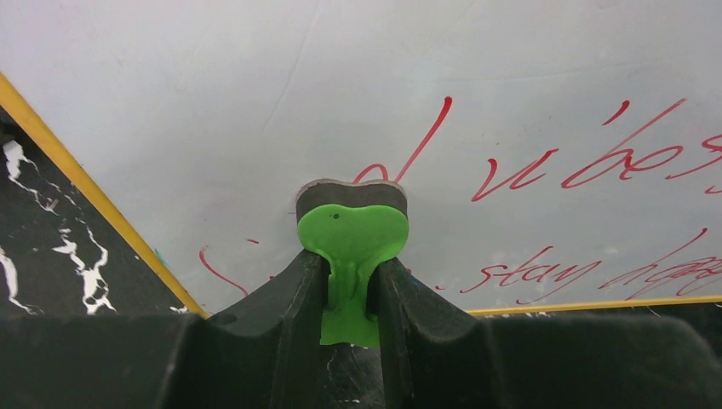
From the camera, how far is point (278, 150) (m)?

0.11 m

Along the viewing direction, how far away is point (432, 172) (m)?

0.12 m

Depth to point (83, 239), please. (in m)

0.22 m

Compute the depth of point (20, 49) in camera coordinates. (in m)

0.09 m

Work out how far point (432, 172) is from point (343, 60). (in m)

0.05 m

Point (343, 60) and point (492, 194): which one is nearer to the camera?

Point (343, 60)

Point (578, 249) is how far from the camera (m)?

0.17 m

